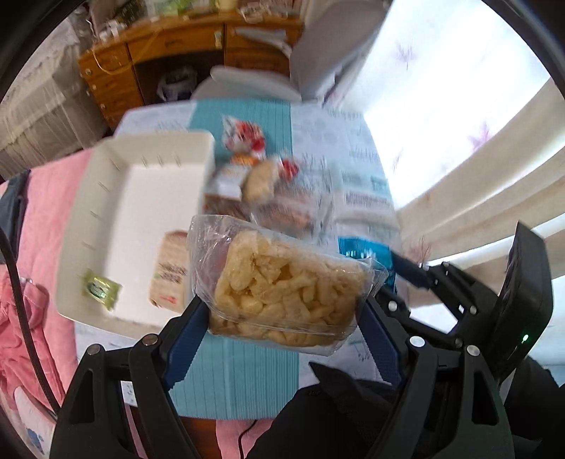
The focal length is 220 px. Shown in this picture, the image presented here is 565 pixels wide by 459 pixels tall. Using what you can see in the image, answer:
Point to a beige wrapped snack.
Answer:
(171, 272)

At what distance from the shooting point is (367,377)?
0.330 metres

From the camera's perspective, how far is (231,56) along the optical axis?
2.537 feet

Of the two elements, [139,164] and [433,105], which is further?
[139,164]

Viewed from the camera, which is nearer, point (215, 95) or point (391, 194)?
point (391, 194)

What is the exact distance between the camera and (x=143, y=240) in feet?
1.110

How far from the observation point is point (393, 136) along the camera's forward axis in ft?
1.379

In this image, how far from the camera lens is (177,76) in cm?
107.6

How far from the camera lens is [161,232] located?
13.72 inches

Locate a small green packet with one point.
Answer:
(101, 288)

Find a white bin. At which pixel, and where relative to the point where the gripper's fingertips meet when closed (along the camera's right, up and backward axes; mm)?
[117,198], offset (-338, 120, -219)

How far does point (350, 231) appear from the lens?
1.346 ft

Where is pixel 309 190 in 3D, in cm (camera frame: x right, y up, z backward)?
(5.5, 9.7, -42.1)

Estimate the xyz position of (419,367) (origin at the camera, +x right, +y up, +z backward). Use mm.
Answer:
(48, -44, -54)

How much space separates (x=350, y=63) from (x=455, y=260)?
507mm

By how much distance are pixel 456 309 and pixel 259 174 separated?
1.043ft

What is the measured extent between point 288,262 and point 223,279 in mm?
31

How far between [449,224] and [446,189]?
0.180 feet

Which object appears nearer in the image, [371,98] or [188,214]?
[188,214]

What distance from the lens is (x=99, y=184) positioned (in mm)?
310
